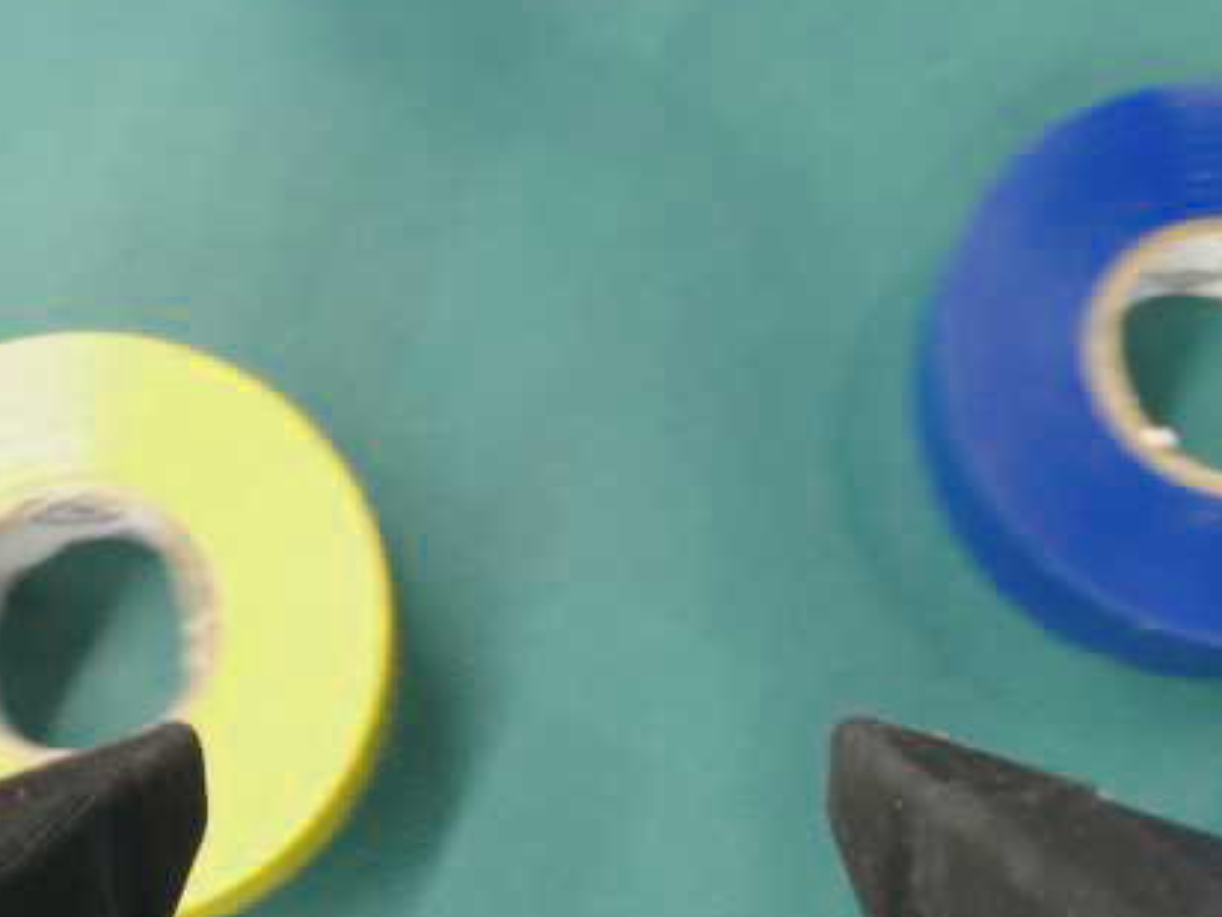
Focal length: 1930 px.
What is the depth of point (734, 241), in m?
0.256
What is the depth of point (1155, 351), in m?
0.249
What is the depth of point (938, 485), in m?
0.243
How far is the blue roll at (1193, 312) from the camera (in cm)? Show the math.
Physical span: about 7.3 cm
Endpoints: (1193, 87), (1193, 672)
Span in pixels = 672 - 87 = 585 px
Depth = focal length * physical span / span in pixels = 1930 * 7.3 / 585 = 24.1 cm
